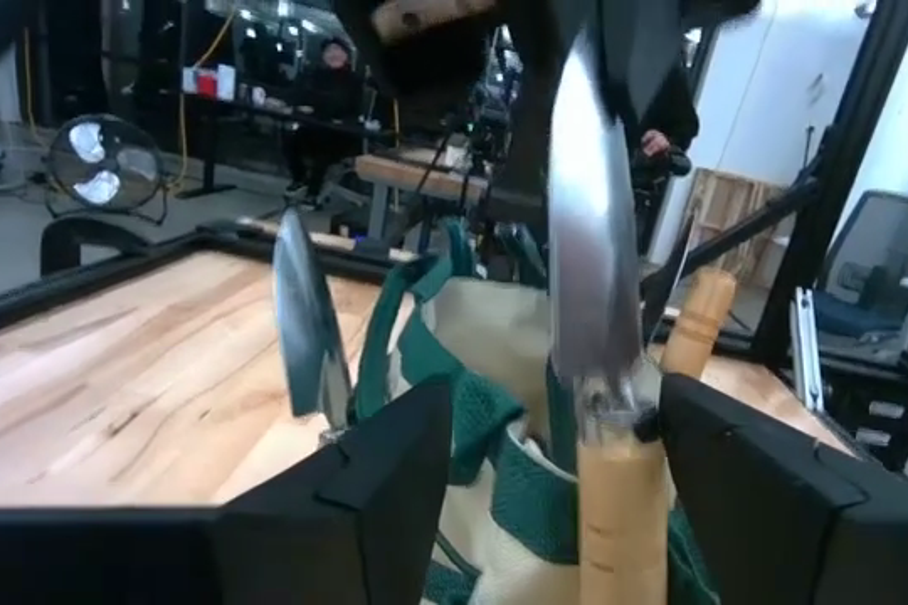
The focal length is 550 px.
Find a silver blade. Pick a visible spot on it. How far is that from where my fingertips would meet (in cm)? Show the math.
Where the fingertips would meet: at (560, 403), depth ≈ 11.0 cm
Silver blade: at (591, 192), depth ≈ 10.1 cm
Forward = object depth - fingertip depth = 10.1 - 11.0 = -0.9 cm
Right of the fingertips ≈ 0.5 cm
Down from the fingertips ≈ -4.1 cm
Total distance = √(forward² + right² + down²) = √((-0.9)² + 0.5² + (-4.1)²) = 4.2 cm
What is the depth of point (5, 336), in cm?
41.5
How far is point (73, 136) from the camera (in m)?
3.180
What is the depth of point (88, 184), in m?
3.233
